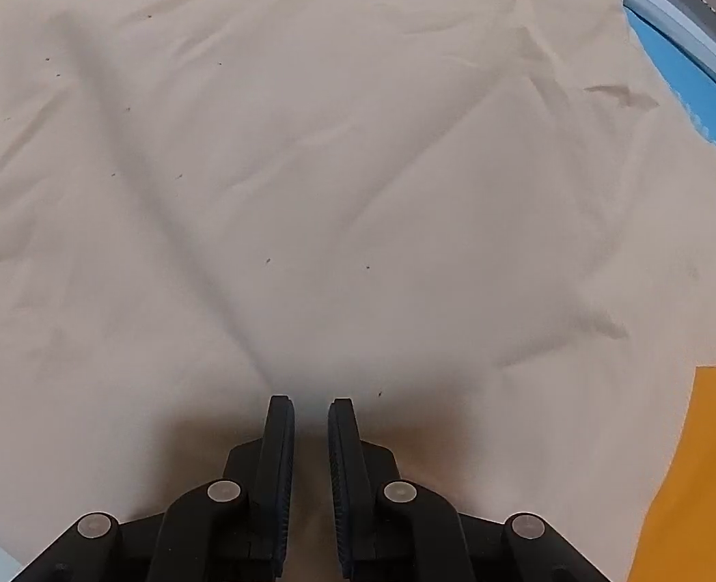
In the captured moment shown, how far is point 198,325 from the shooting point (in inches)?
4.32

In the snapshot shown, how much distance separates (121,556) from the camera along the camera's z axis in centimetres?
6.0

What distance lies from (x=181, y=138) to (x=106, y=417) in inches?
3.21

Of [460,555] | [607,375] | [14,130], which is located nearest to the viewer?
[460,555]

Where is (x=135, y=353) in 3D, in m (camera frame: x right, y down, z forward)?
(-0.061, 0.017, 0.105)

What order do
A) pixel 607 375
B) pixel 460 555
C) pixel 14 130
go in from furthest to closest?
pixel 607 375, pixel 14 130, pixel 460 555

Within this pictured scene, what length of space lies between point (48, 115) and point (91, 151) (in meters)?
0.023

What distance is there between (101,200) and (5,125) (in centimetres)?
4.9

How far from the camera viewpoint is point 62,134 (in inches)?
3.81

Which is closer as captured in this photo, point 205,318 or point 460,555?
point 460,555

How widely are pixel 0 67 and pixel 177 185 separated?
0.100 meters

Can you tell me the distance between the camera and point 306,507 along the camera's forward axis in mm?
112

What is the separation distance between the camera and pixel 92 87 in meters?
0.101

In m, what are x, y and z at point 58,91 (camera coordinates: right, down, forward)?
(-0.093, -0.065, 0.098)

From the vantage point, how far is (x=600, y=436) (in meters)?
0.129

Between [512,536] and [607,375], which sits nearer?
[512,536]

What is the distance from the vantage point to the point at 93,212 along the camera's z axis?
9.8cm

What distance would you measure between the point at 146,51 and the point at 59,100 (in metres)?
0.032

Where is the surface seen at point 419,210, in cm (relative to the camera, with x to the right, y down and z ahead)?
(1.8, -2.3, 12.1)

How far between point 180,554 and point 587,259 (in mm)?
142

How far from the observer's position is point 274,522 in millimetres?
73

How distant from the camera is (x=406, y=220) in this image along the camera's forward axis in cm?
12.0
